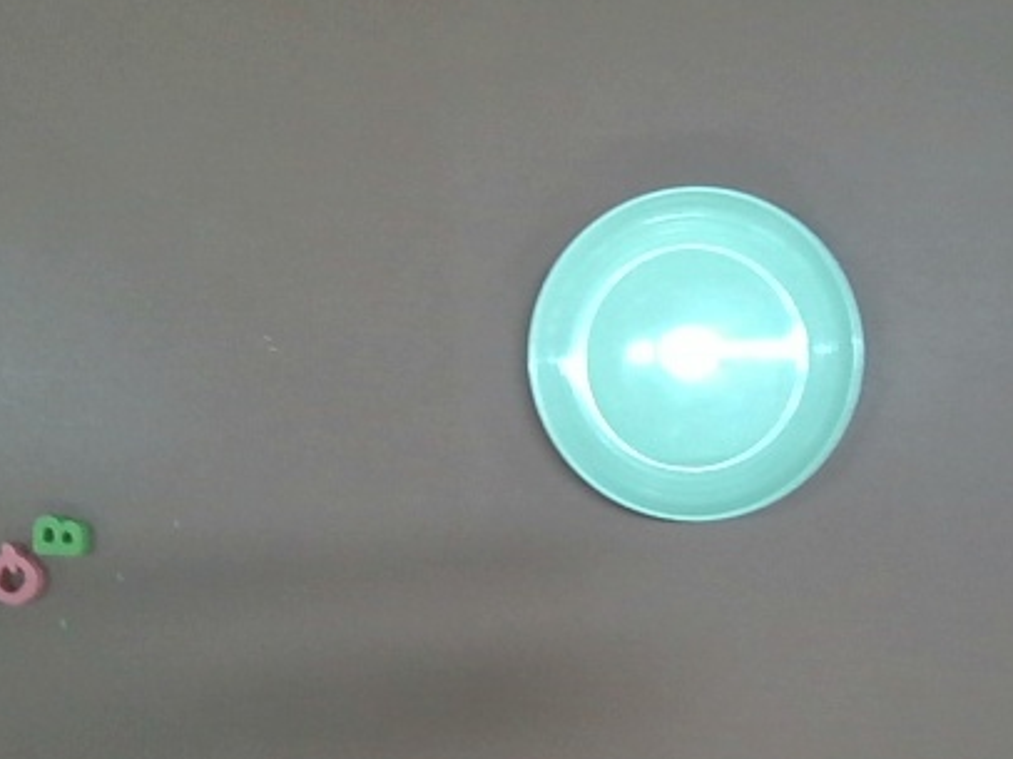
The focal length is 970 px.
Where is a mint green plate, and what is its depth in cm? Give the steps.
Pixel: (698, 349)
Edge pixels: (528, 353), (862, 353)
Span in pixels = 862 − 528 = 334 px
Actual span ≈ 20.0 cm
Depth = focal length × actual span ÷ span in pixels = 970 × 20.0 ÷ 334 = 58.1 cm
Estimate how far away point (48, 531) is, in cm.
60.4
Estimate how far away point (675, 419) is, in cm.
59.9
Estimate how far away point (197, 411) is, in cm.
60.4
